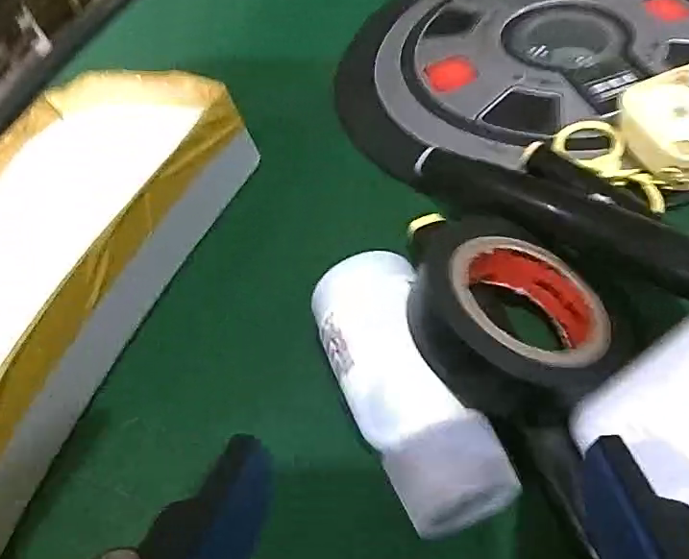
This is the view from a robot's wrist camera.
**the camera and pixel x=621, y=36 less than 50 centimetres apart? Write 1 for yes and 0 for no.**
1

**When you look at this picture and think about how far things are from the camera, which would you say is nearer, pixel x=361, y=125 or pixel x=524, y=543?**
Pixel x=524, y=543

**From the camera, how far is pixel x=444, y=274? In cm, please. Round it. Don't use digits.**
Fifteen centimetres

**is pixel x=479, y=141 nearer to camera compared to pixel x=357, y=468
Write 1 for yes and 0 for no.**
0

